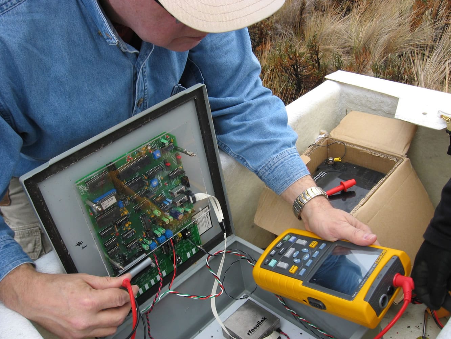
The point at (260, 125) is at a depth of 1085 millimetres.
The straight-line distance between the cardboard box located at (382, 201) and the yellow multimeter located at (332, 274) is 223 millimetres.
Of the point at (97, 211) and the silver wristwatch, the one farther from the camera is the silver wristwatch.
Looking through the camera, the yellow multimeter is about 919 millimetres away.
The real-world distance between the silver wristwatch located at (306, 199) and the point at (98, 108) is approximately 366 millimetres.
